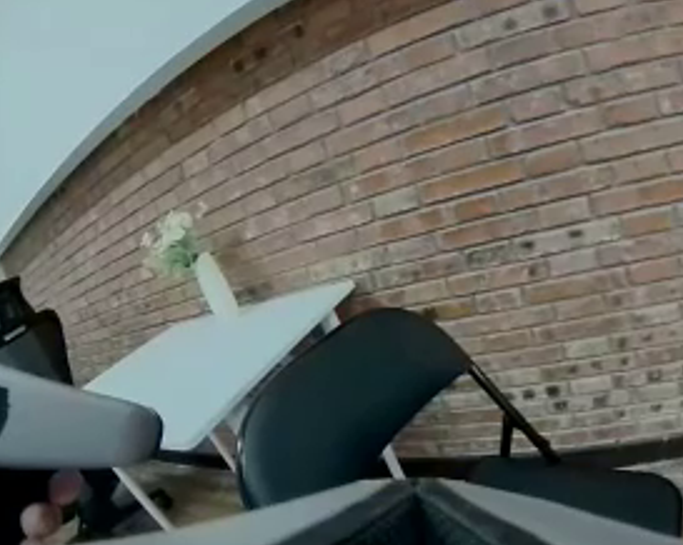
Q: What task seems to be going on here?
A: The task isn't clear, but the gripper is being held up near a table and a folding chair.
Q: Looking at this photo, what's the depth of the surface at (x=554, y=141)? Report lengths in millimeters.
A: 679 mm.
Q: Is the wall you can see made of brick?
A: Yes, the wall is made of brick.
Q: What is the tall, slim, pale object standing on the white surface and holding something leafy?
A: A vase
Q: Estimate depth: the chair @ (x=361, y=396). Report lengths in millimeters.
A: 514 mm.
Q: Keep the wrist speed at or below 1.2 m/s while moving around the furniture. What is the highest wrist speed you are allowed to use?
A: 1.2 m/s
